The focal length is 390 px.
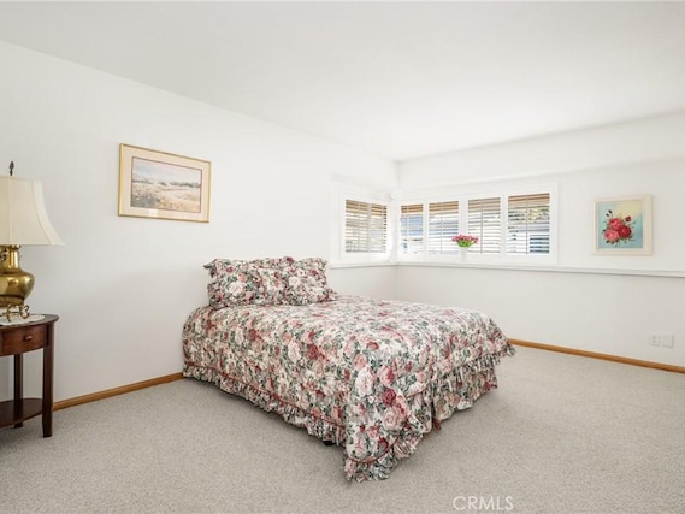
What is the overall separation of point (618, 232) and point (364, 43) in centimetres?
336

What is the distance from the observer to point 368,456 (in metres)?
1.90

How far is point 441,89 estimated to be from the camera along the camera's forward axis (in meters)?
3.21

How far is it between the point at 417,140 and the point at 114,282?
11.5ft

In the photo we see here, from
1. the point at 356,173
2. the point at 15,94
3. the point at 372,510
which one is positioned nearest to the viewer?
the point at 372,510

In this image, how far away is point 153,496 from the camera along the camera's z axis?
68.5 inches

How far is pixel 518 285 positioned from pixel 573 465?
116 inches

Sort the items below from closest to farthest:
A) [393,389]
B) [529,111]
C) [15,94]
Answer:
[393,389]
[15,94]
[529,111]

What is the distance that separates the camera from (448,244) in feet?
17.9

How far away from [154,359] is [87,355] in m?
0.51

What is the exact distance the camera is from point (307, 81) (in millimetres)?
3065

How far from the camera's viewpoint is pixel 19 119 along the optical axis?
98.8 inches

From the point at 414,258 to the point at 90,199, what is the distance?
4.15m

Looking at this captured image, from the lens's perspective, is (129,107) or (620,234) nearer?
(129,107)

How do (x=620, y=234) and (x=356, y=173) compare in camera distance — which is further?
(x=356, y=173)

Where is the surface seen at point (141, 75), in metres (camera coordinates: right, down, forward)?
(-1.53, -1.38, 2.94)

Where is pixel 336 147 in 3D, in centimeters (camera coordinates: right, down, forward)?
(-8, -134, 480)

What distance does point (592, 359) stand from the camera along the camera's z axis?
4.14m

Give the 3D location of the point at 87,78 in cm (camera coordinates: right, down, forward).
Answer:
(-185, -129, 279)

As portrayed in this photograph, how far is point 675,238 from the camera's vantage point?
3842 mm

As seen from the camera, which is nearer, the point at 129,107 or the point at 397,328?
the point at 397,328

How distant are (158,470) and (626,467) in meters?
2.38

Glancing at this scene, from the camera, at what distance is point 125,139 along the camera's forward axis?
2.99m
